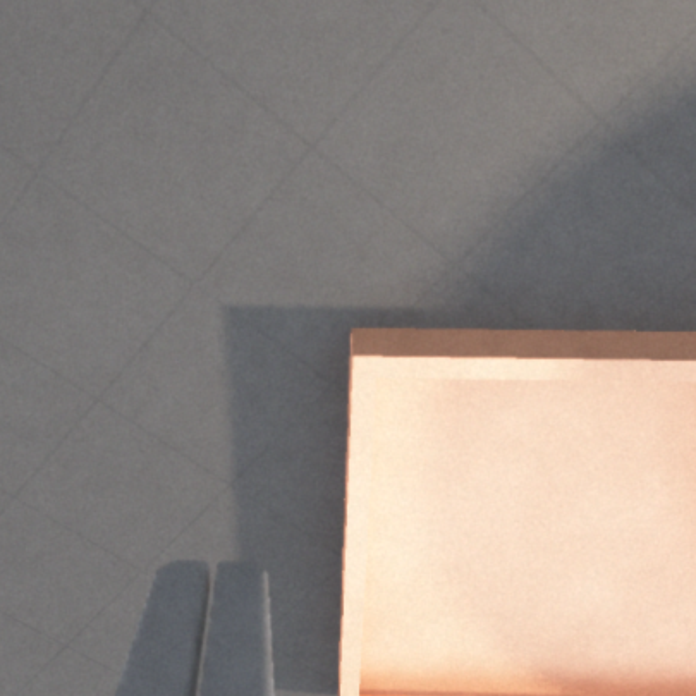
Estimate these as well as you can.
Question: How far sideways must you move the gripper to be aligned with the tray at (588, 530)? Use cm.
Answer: Right: 9 centimeters

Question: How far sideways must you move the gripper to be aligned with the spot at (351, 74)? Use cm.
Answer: Right: 2 centimeters

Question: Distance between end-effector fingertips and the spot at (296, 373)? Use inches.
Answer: 4 inches

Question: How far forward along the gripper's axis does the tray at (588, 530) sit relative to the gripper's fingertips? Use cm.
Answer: 8 centimeters

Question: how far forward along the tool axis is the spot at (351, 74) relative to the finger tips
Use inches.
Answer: 4 inches

